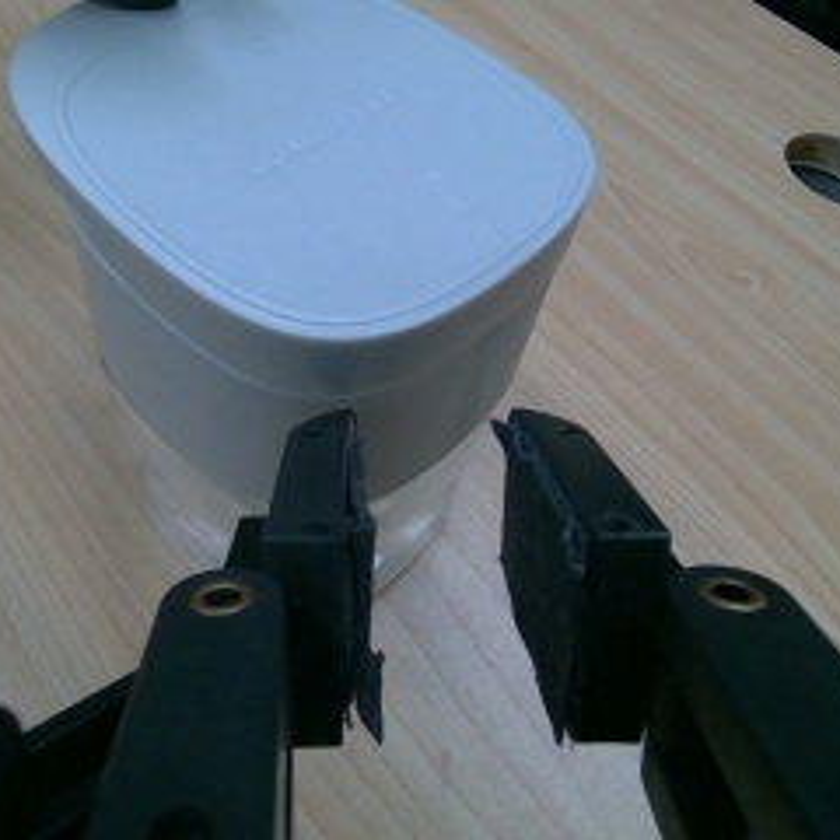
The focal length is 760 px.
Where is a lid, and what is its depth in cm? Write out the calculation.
Position in the image: (323, 159)
Endpoints: (56, 176), (588, 163)
Size in pixels = sqrt((588 - 56)^2 + (176 - 163)^2) = 532 px
Real size: about 7.6 cm
Distance = focal length * real size / size in pixels = 760 * 7.6 / 532 = 10.9 cm
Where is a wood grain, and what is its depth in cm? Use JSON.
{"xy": [831, 369], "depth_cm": 26.1}
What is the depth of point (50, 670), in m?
0.178
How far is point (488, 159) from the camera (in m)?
0.114
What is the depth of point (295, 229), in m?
0.102
